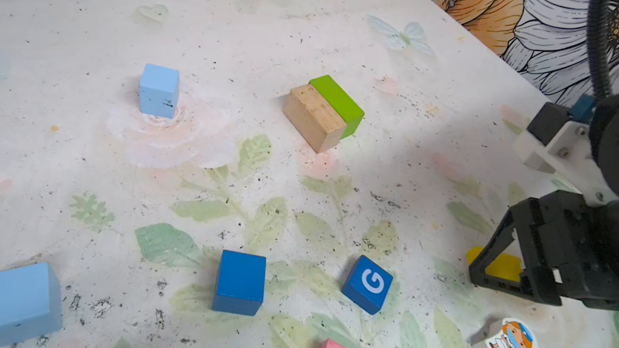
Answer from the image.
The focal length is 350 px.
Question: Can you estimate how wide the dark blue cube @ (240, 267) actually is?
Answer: About 3.0 cm

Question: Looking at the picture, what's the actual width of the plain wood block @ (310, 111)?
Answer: About 3.9 cm

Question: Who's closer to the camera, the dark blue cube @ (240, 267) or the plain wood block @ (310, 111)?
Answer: The dark blue cube

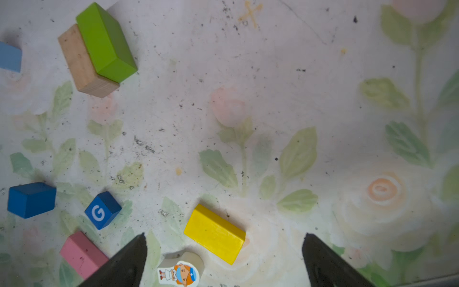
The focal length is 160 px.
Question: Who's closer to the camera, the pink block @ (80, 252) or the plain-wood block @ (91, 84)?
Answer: The plain-wood block

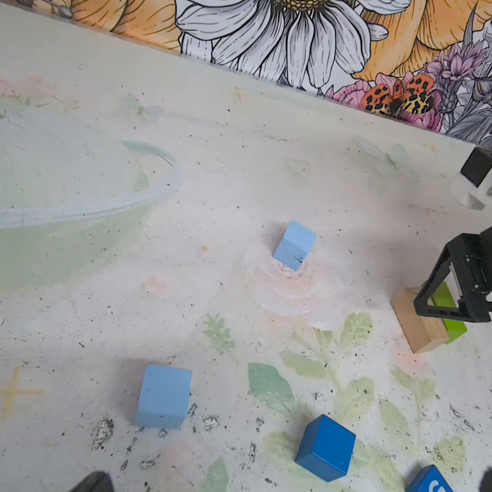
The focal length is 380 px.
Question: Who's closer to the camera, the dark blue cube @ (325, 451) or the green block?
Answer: The dark blue cube

